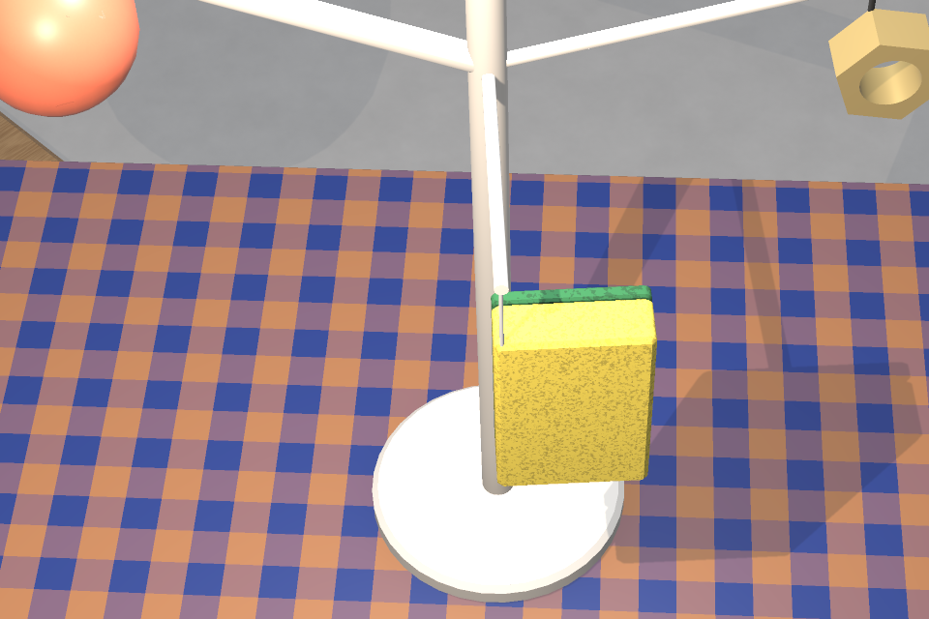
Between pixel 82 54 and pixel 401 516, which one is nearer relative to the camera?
pixel 82 54

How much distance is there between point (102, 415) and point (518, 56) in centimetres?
38.6

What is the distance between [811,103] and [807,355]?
4.734 feet

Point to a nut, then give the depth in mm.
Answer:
[875, 48], 836 mm

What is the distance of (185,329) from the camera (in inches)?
46.30

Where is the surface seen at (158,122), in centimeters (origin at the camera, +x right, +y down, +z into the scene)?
(-35.9, -21.9, 256.3)

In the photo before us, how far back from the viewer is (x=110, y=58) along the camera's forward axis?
825mm

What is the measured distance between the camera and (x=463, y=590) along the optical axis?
41.65 inches

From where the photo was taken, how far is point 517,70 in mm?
2601

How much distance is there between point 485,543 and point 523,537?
0.062 ft

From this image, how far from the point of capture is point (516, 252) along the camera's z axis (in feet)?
3.948

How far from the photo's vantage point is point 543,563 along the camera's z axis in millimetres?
1062

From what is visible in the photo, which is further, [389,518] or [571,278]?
[571,278]

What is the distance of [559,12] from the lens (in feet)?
8.728

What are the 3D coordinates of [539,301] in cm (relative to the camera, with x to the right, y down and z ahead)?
(2.9, -0.3, 83.1)

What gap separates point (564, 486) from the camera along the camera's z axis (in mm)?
1090

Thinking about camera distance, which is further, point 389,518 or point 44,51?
point 389,518

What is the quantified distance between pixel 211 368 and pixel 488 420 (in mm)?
190
